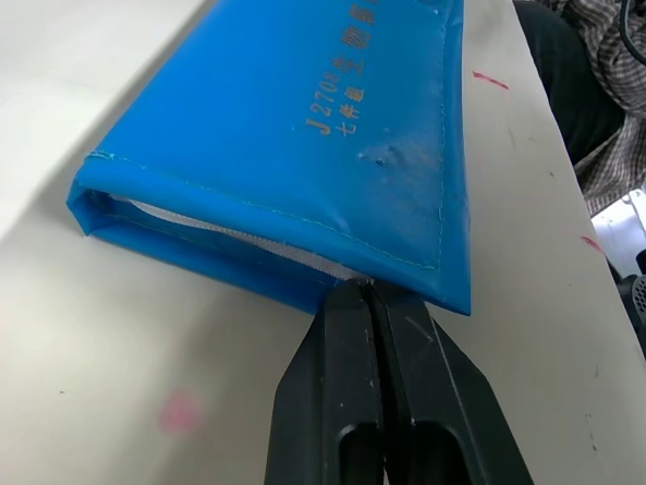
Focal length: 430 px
Out of the surface at column 102, row 417 and the surface at column 22, row 92, the one further from the camera is the surface at column 22, row 92.
The distance from the camera to the surface at column 344, row 80 is 4.8 inches.
The depth of the surface at column 14, row 110 is 4.2 inches.
The surface at column 160, row 256 sits 3.8 inches from the camera.
distance from the surface at column 102, row 417 to the surface at column 344, row 80 is roughly 4.0 inches
